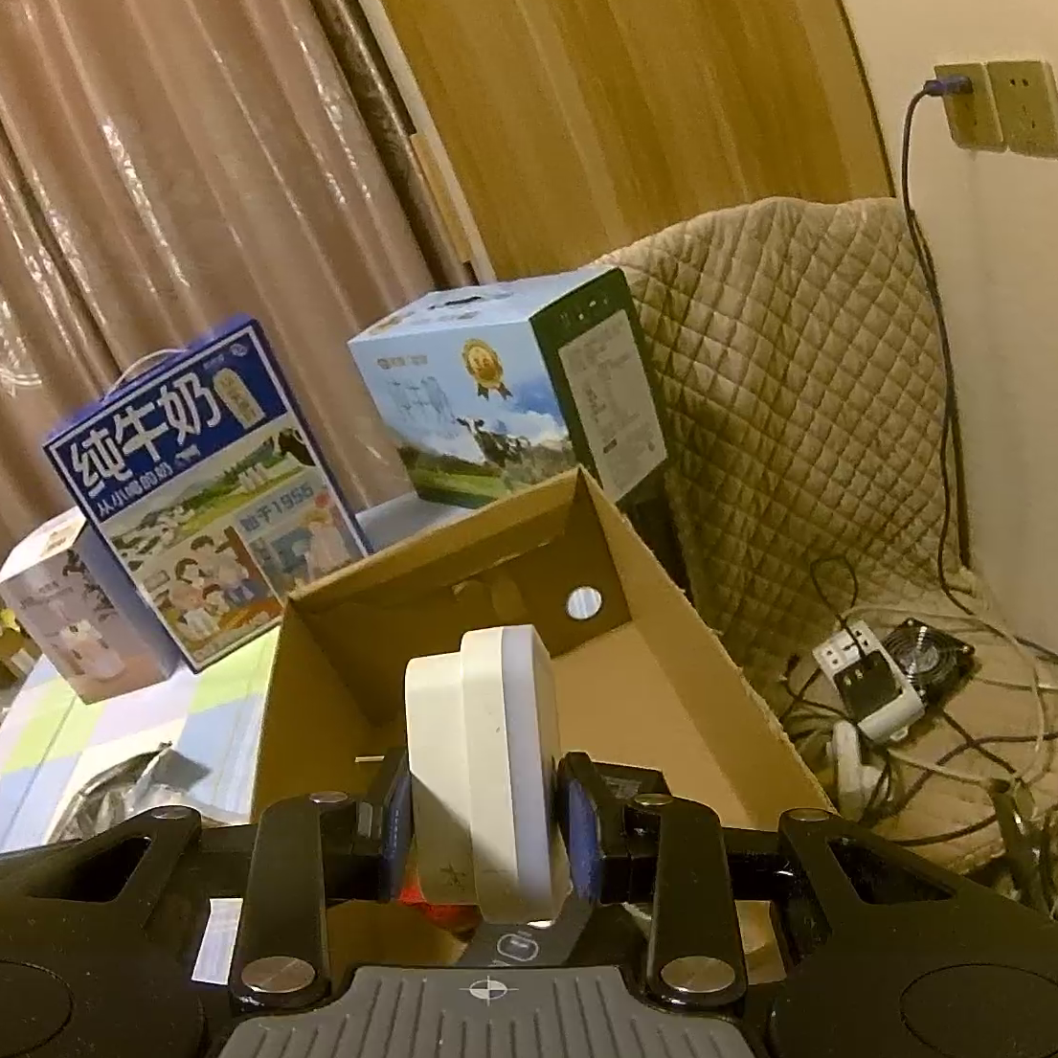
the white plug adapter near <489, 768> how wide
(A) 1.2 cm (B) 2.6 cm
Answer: B
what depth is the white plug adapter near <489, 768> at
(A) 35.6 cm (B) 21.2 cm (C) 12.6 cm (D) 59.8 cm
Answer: C
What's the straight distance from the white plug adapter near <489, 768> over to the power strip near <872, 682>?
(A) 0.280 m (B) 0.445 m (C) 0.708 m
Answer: C
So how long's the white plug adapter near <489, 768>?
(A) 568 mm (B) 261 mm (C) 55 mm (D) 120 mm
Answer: C
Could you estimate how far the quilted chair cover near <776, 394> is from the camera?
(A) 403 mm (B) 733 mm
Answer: B
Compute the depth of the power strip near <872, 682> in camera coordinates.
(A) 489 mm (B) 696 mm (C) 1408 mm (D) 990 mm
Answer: B
